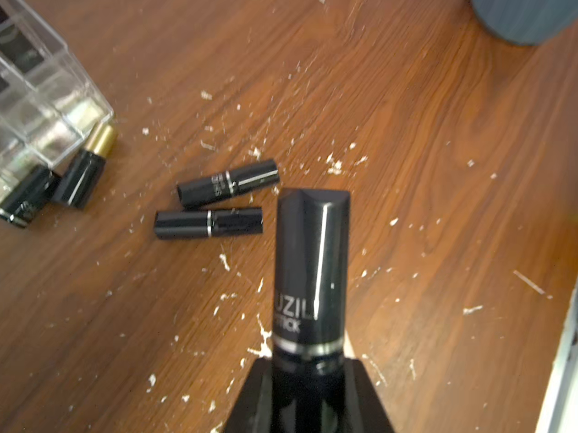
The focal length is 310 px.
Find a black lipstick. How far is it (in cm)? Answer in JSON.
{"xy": [207, 190], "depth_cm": 22.8}
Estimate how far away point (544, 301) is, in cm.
26.4
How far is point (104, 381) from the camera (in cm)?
20.0
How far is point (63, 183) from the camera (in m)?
0.22
